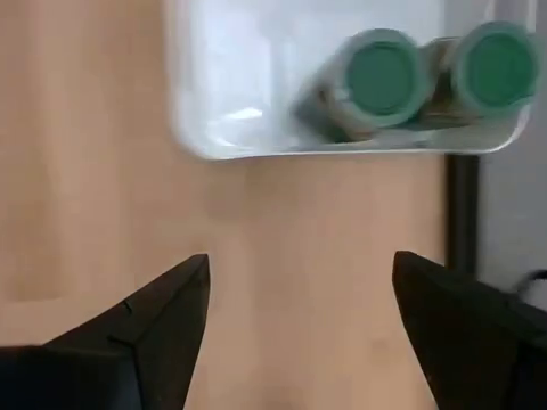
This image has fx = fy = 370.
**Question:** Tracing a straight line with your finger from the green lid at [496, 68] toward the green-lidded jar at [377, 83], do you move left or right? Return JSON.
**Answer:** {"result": "left"}

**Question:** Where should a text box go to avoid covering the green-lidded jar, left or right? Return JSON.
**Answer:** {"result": "left"}

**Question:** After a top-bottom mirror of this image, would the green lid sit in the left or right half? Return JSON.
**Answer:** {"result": "right"}

